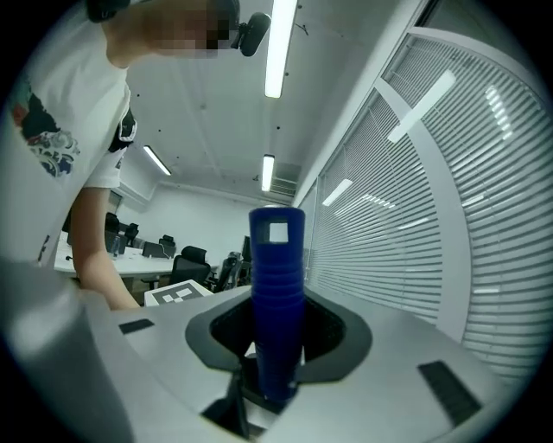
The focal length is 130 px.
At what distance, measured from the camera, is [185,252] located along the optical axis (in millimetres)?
1458

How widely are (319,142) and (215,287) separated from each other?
2858mm

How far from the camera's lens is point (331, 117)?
144.8 cm

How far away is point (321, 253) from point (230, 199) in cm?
381.8

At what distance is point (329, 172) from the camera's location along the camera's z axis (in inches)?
53.02

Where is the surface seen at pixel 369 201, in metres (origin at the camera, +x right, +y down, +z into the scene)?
(0.507, -0.111, 0.645)

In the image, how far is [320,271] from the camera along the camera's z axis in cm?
106.6

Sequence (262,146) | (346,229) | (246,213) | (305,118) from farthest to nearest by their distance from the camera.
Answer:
(246,213) > (262,146) > (305,118) > (346,229)

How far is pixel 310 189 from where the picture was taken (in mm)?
1991

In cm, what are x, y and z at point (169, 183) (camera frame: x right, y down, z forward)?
(-390.9, -132.1, 374.3)

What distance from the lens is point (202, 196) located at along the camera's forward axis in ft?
13.27

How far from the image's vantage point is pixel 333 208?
109.5cm

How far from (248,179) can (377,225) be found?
4273 millimetres

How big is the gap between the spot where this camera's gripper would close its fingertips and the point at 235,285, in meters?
3.40

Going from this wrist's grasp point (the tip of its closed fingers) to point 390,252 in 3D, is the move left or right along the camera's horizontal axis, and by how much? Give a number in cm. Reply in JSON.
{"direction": "right", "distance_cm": 46.8}

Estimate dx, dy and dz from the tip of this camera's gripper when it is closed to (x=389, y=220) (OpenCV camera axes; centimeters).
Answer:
(49.7, -5.6, 37.3)

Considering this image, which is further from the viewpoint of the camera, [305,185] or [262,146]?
[262,146]

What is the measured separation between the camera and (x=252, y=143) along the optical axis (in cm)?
275.8

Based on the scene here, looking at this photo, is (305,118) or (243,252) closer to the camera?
(305,118)

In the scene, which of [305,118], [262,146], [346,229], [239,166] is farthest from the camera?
[239,166]

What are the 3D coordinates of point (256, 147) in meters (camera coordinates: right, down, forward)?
(-0.562, -1.776, 2.881)

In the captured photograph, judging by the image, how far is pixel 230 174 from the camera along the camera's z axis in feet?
13.05

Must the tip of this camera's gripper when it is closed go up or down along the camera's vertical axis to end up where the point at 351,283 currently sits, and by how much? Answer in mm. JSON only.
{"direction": "down", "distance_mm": 302}

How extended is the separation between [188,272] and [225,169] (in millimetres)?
3347

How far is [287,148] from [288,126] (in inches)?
22.50

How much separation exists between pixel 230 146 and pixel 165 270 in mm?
2964
